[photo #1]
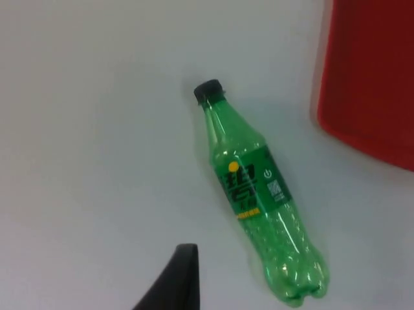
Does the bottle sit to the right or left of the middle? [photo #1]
Right.
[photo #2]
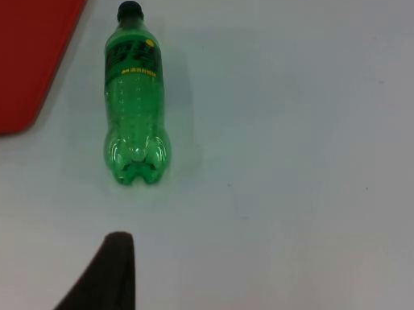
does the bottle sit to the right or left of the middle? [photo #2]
Left.
